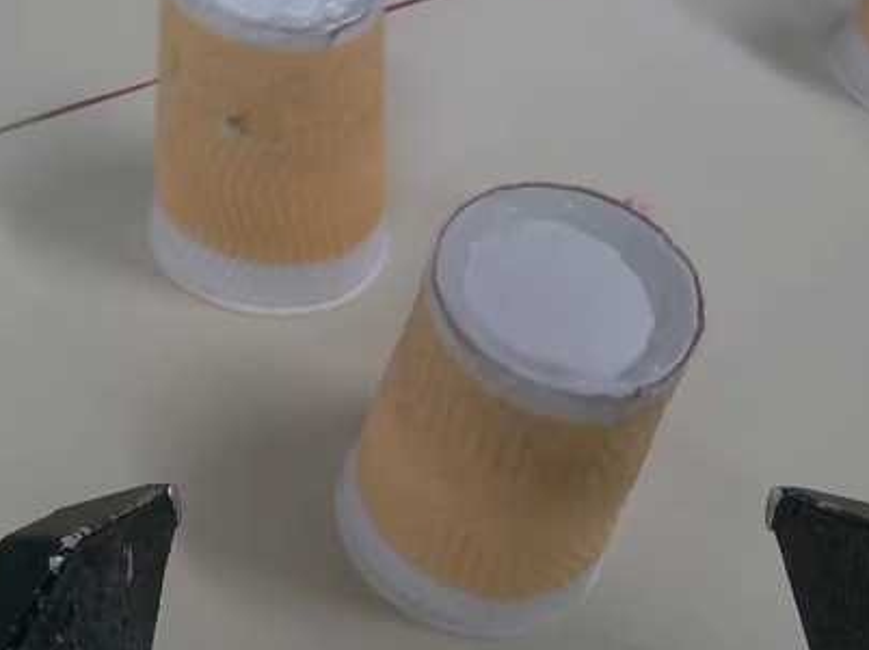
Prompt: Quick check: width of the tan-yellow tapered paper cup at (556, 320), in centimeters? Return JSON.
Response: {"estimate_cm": 5.8}

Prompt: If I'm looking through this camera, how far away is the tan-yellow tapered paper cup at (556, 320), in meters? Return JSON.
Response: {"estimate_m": 0.163}

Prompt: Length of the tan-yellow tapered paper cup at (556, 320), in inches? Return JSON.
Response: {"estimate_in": 4.2}

